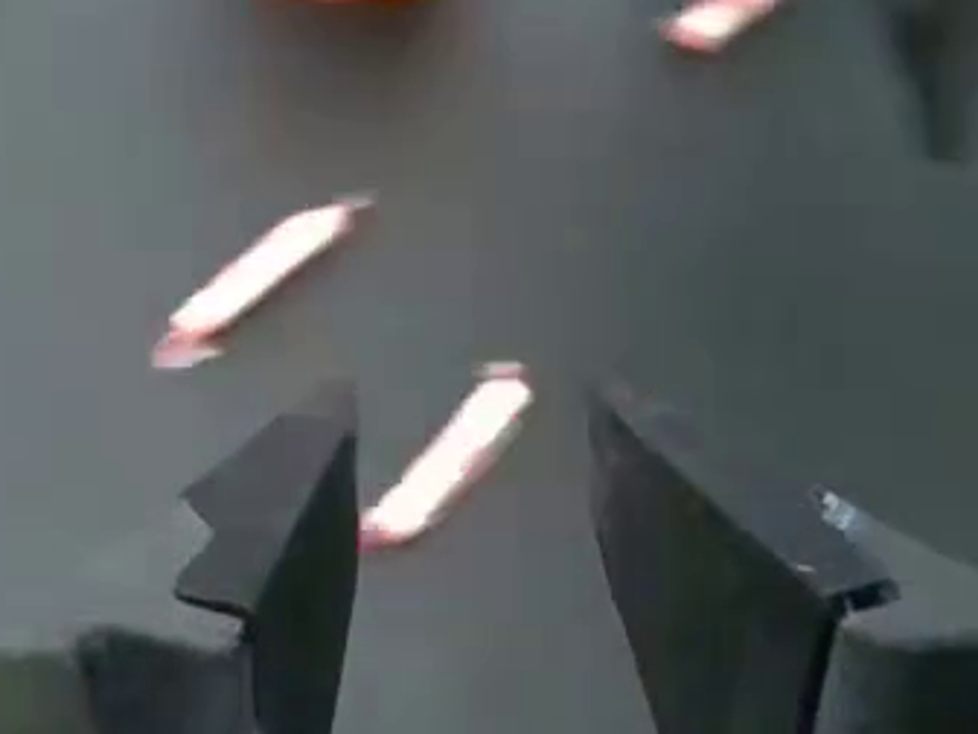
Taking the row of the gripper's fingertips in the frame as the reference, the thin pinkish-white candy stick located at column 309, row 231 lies above it.
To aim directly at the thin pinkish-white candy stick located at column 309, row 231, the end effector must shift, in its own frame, down.
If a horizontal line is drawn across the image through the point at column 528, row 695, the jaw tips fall above it.
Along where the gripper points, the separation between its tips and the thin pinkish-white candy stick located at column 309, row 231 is 0.231 metres.
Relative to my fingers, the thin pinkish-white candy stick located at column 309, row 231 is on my left.
